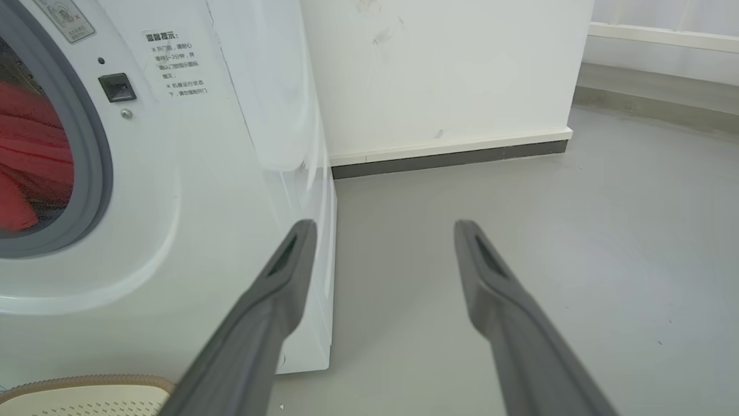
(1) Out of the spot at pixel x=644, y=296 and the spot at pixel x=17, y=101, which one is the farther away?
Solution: The spot at pixel x=644, y=296.
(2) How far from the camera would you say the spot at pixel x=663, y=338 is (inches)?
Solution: 21.8 inches.
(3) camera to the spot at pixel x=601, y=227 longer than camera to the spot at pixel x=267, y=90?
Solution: Yep.
